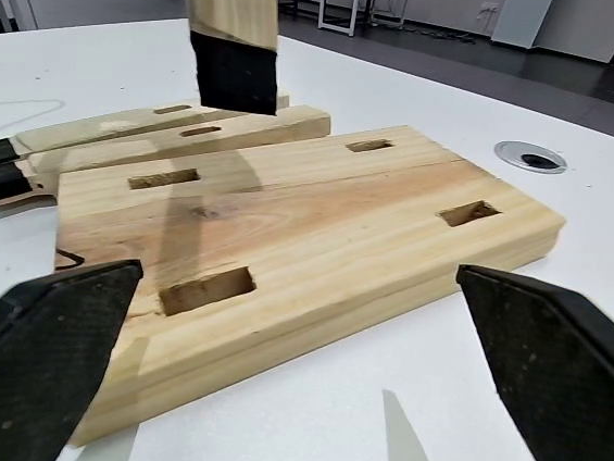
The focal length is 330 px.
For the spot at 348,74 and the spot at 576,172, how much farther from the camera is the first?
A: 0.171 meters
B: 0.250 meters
A
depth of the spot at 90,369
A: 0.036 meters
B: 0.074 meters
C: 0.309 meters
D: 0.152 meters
B
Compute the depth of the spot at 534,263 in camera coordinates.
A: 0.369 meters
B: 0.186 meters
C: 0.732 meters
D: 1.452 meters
B
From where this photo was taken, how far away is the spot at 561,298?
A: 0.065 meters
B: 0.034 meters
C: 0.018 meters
A
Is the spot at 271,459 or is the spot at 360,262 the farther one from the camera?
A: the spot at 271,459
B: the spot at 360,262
B
